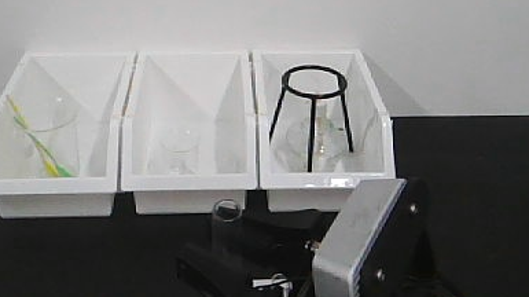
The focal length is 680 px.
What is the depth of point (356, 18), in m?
0.935
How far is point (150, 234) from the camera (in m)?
0.775
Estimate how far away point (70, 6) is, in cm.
91.5
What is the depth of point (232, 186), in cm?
76.9
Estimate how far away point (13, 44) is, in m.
0.941
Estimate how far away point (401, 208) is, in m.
0.331
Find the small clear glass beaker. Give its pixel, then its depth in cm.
(183, 145), 91.7 cm
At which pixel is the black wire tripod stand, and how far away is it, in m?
(315, 83), 0.958 m
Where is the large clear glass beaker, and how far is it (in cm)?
(50, 123), 96.0 cm
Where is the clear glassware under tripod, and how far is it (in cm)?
(289, 146), 92.0 cm
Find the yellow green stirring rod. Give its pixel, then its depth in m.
(54, 167), 0.864 m
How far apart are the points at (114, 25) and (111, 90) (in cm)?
9.3
